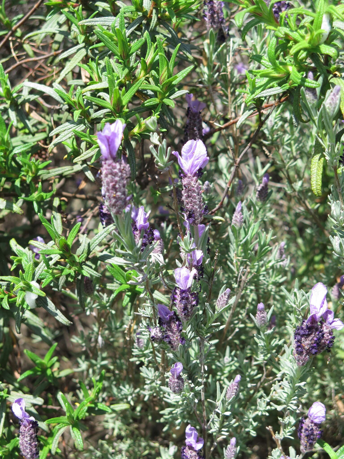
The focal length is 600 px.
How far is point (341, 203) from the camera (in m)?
0.408
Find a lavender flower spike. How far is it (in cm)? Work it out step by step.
Position in the image: (184, 293)
Opposite edges: (184, 266), (185, 321)
Apparent size = sqrt((185 - 184)^2 + (321 - 266)^2) = 55 px
True size ≈ 3.4 cm
Depth = focal length * true size / apparent size = 600 * 3.4 / 55 = 37.1 cm
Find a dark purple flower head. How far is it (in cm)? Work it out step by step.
Position in the image: (311, 427)
Opposite edges: (302, 452), (320, 402)
Apparent size = sqrt((320 - 302)^2 + (452 - 402)^2) = 53 px
True size ≈ 3.7 cm
Depth = focal length * true size / apparent size = 600 * 3.7 / 53 = 41.9 cm
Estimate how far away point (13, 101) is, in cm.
50.4
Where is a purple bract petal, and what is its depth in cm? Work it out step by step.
Position in the image: (111, 139)
Opposite edges: (104, 159), (117, 119)
Apparent size = sqrt((117 - 104)^2 + (159 - 119)^2) = 42 px
True size ≈ 2.3 cm
Depth = focal length * true size / apparent size = 600 * 2.3 / 42 = 32.9 cm
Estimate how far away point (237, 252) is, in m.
0.509
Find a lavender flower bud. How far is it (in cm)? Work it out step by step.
Position in the image: (115, 185)
Opposite edges: (112, 159), (117, 215)
Apparent size = sqrt((117 - 112)^2 + (215 - 159)^2) = 56 px
True size ≈ 3.1 cm
Depth = focal length * true size / apparent size = 600 * 3.1 / 56 = 33.2 cm
